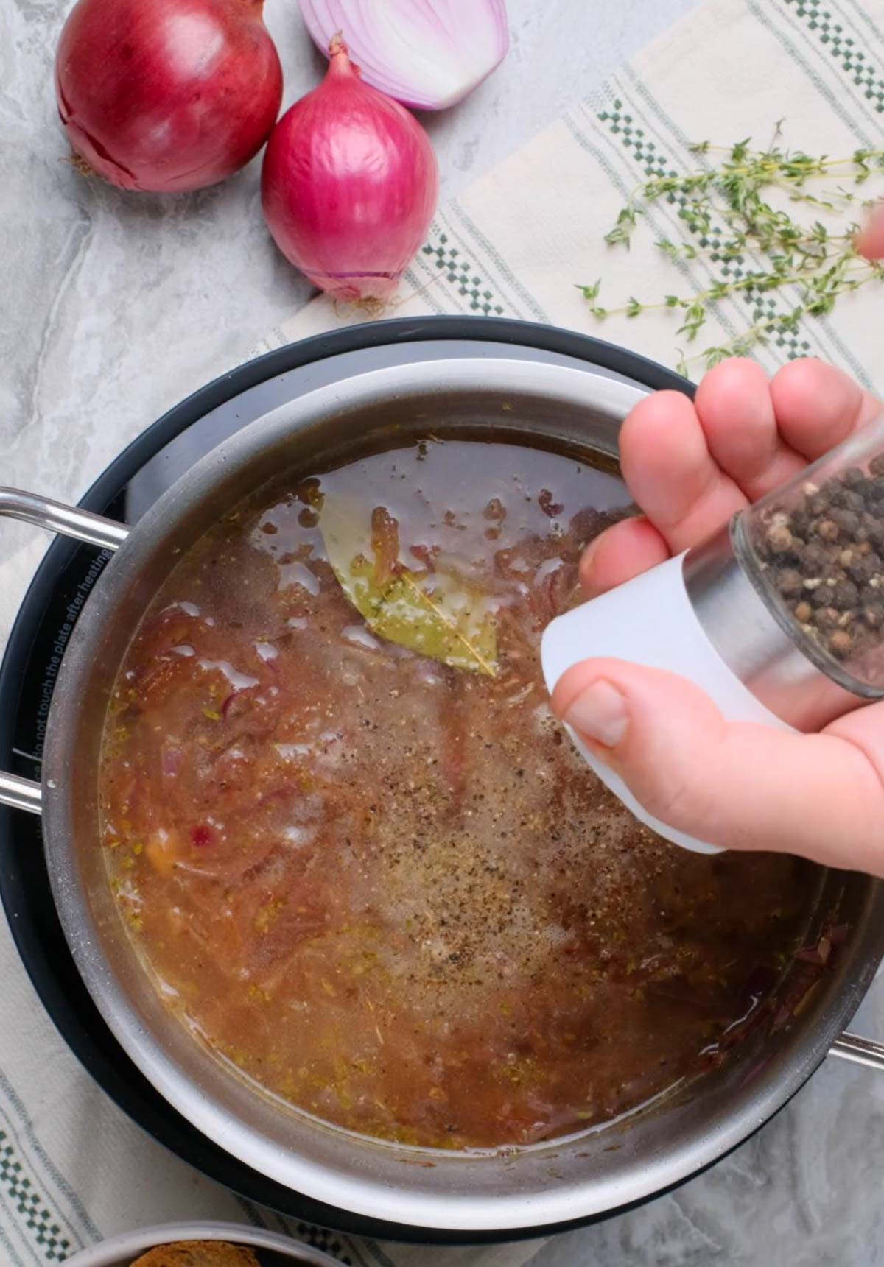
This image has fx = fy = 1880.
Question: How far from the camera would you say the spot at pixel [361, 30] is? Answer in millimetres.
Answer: Approx. 552 mm

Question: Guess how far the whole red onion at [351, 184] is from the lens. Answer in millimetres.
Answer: Approx. 530 mm

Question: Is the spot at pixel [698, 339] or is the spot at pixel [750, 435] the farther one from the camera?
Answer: The spot at pixel [698, 339]

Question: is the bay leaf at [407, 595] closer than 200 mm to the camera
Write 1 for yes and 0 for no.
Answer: 0

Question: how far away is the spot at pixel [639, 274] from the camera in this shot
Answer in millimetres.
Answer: Approx. 568 mm

